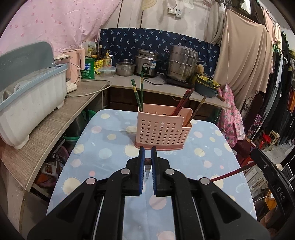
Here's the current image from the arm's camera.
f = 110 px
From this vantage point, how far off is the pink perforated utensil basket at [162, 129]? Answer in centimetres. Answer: 34.6 cm
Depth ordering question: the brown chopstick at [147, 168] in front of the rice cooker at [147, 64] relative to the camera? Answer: yes
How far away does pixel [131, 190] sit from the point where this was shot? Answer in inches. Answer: 2.6 in
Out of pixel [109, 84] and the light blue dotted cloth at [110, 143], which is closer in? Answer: the light blue dotted cloth at [110, 143]
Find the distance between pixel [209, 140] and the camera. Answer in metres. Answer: 0.473 m
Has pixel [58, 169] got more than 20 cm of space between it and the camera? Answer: yes
